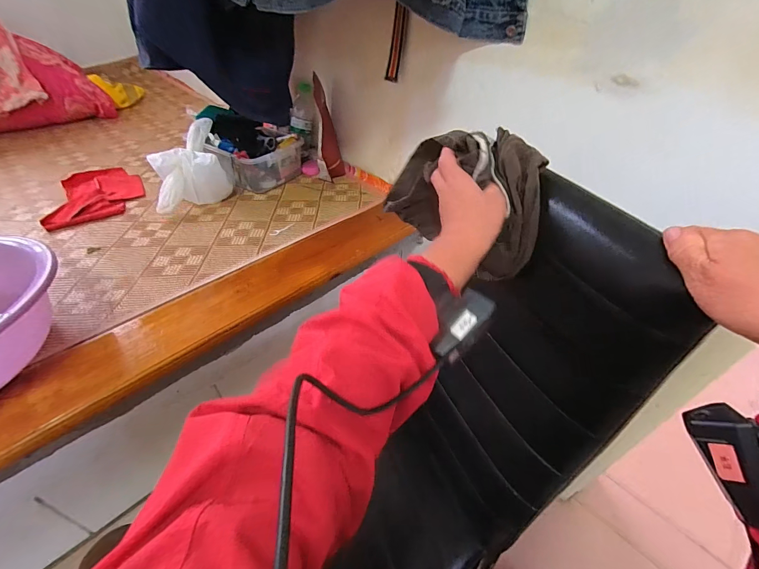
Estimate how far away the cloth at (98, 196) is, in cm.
88.6
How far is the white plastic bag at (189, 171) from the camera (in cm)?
85.9
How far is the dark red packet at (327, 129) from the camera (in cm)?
92.0
